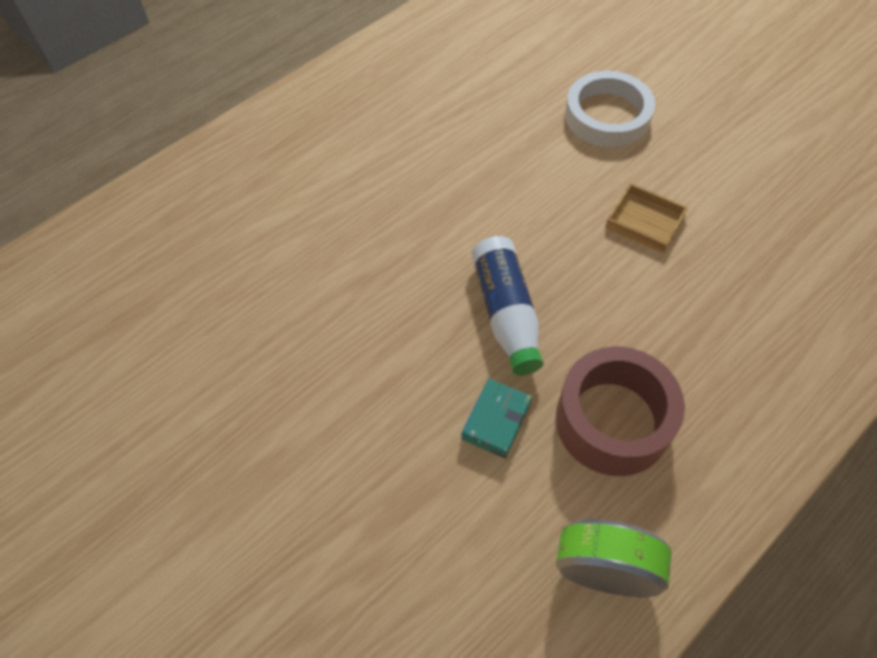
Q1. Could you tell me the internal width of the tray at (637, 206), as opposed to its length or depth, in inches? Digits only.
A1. 2.1

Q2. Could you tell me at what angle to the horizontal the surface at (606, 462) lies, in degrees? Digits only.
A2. 90

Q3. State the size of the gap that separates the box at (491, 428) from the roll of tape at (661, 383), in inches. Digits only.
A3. 0.9

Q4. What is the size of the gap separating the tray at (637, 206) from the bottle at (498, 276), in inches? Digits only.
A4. 4.3

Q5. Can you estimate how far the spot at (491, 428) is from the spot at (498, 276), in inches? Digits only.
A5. 5.9

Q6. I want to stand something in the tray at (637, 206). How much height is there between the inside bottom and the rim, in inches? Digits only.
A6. 0.5

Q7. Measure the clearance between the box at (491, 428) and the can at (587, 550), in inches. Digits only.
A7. 3.4

